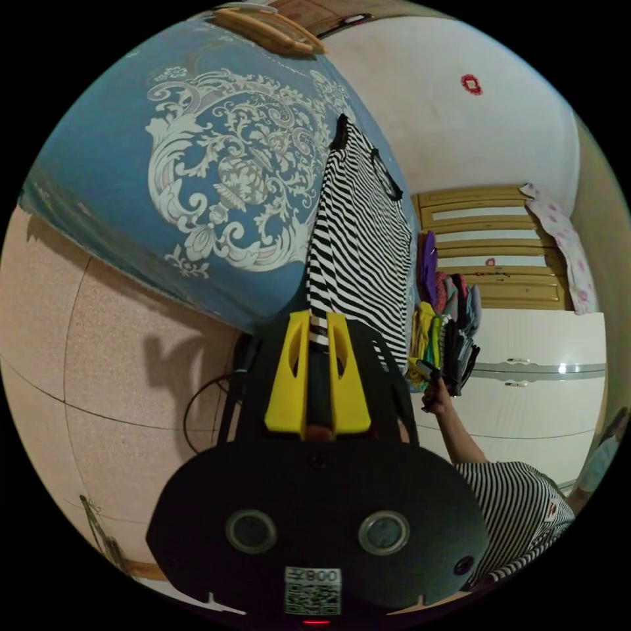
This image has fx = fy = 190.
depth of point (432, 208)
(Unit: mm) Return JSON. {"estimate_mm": 2003}
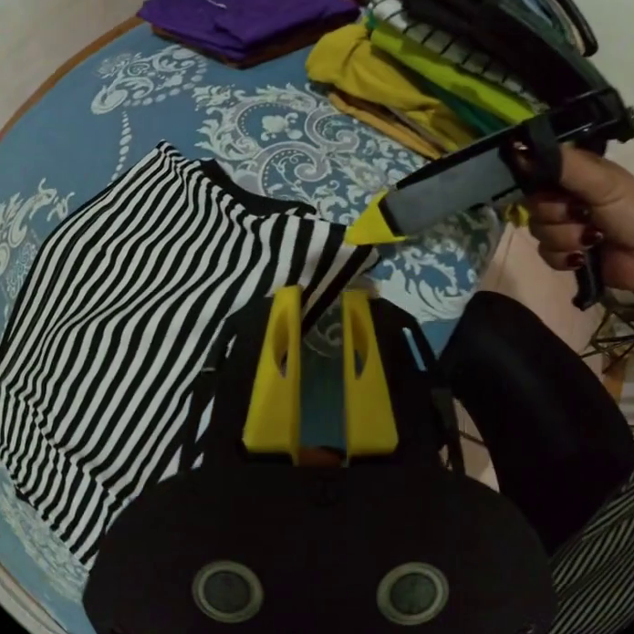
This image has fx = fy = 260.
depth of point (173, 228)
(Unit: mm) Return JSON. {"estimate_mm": 298}
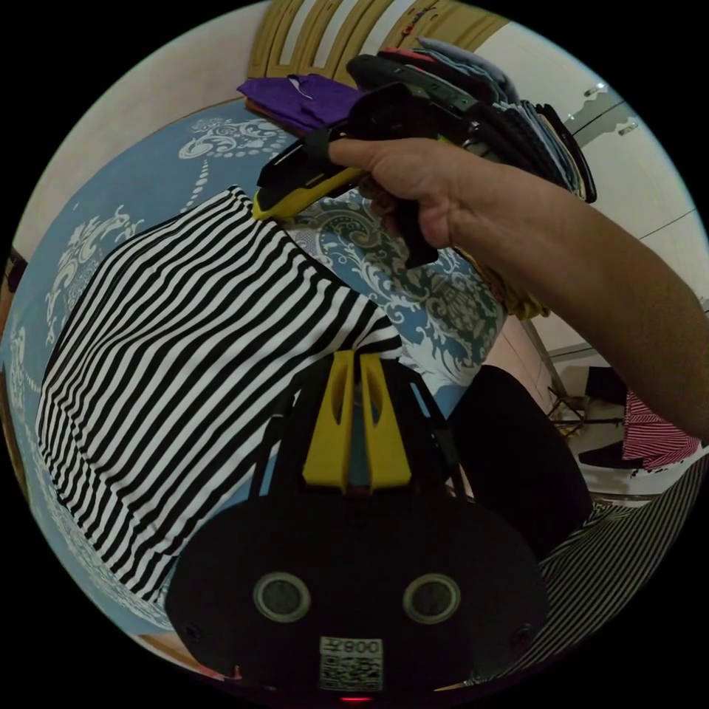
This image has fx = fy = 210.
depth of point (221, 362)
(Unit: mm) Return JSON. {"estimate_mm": 194}
